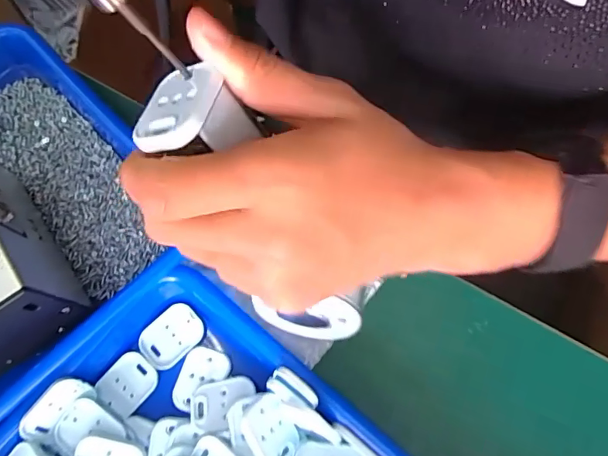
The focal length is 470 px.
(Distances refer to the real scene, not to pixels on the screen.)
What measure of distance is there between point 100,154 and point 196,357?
0.165 m

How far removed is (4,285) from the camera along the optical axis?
0.234 m

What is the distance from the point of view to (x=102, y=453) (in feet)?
0.885

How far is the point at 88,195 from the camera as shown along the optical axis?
330mm

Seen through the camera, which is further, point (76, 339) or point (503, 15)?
point (76, 339)

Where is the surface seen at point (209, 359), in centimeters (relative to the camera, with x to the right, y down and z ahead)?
(-6.0, 8.4, 29.9)

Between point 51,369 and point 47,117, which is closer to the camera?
point 51,369

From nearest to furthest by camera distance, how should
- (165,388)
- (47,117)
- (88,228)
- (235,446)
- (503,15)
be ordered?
1. (503,15)
2. (235,446)
3. (165,388)
4. (88,228)
5. (47,117)

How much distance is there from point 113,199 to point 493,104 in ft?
0.862

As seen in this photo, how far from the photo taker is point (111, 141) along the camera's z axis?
0.348 meters

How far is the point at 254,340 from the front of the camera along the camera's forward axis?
0.973 ft

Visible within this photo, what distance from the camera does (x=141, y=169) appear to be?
0.158 metres

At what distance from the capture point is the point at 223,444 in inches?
10.37

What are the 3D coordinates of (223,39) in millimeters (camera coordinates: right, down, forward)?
(-28, -66, 165)

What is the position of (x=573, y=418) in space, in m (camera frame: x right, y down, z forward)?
(0.176, 0.124, 0.306)

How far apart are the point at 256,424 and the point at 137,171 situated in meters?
0.172

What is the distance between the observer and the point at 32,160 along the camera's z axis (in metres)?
0.346

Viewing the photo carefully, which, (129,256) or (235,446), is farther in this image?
(129,256)

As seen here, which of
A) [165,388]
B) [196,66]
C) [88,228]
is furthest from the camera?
[88,228]

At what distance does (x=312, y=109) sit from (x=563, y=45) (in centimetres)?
12.7

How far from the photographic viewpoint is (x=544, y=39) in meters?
0.218

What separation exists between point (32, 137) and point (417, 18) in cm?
28.6

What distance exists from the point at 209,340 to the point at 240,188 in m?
0.174
